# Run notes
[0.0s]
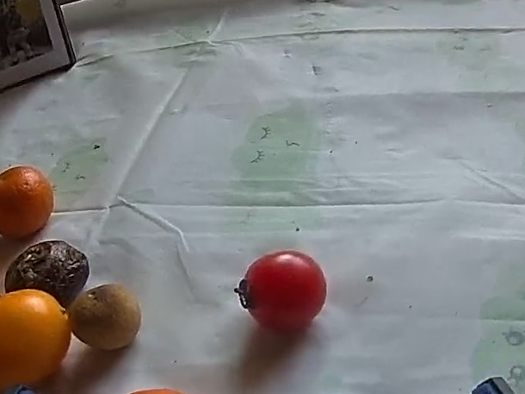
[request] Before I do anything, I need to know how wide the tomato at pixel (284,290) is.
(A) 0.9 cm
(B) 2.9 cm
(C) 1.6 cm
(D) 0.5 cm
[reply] (B) 2.9 cm
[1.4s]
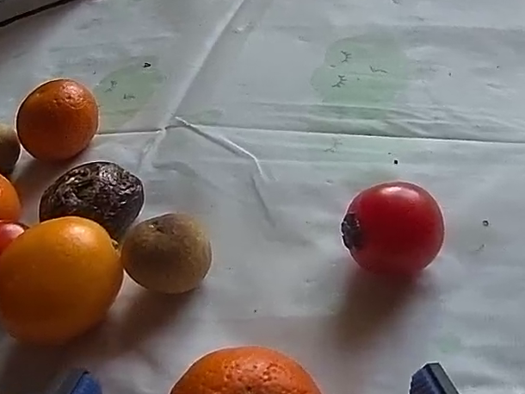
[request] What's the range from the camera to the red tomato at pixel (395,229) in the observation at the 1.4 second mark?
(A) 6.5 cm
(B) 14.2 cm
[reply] (B) 14.2 cm
